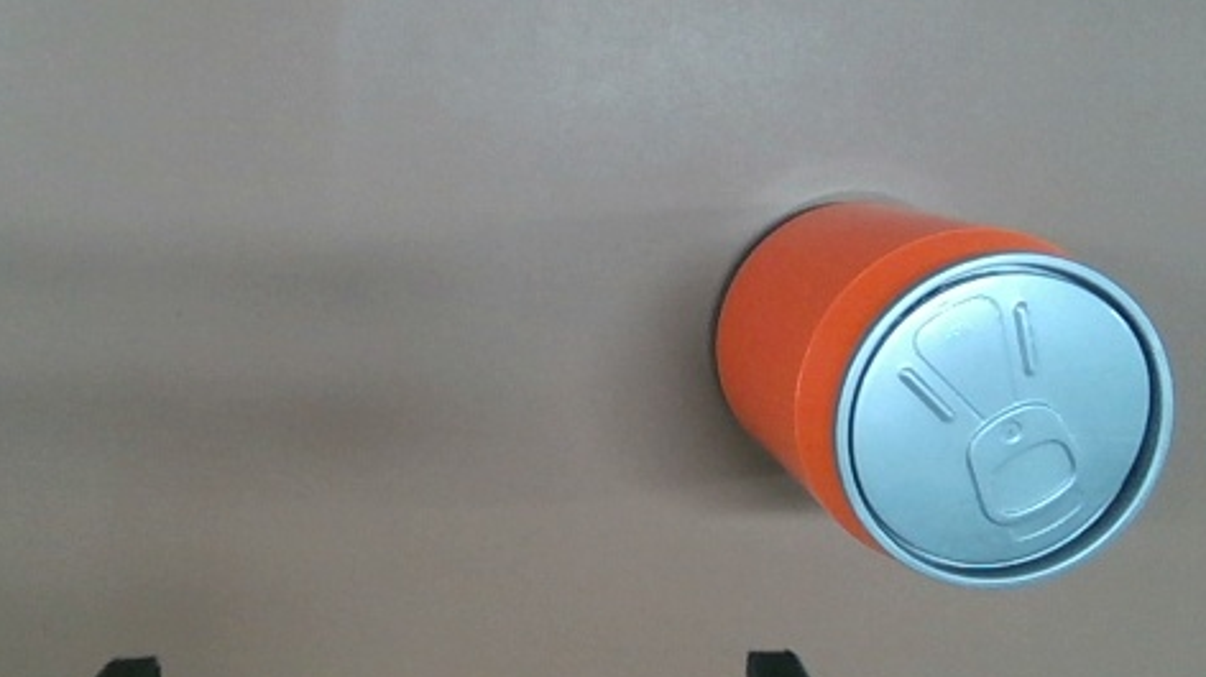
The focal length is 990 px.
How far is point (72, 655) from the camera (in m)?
0.684
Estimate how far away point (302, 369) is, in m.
0.654
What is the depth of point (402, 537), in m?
0.678
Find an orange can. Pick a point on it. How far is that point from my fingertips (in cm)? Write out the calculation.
Where the fingertips would meet: pixel (457, 668), depth ≈ 16.4 cm
Orange can: pixel (961, 387), depth ≈ 45.7 cm
Forward = object depth - fingertip depth = 45.7 - 16.4 = 29.3 cm
Right of the fingertips ≈ 21.4 cm
Down from the fingertips ≈ -2.3 cm
Straight-line distance = √(forward² + right² + down²) = √(29.3² + 21.4² + (-2.3)²) = 36.4 cm
